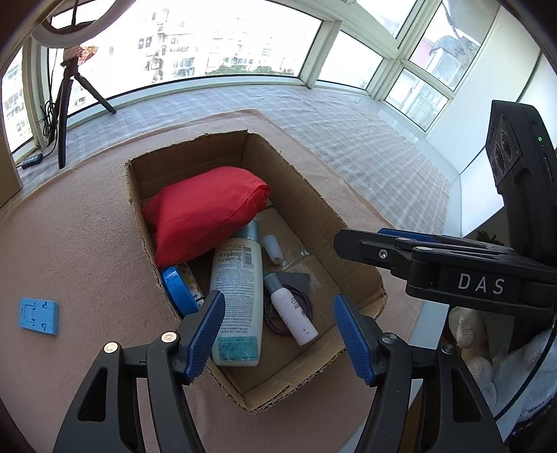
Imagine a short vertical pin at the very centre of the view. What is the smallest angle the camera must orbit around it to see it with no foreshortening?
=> 50 deg
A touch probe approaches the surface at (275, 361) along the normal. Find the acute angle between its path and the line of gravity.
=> 1 deg
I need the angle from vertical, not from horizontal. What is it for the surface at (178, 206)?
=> 69 deg
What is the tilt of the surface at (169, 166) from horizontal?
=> 82 deg
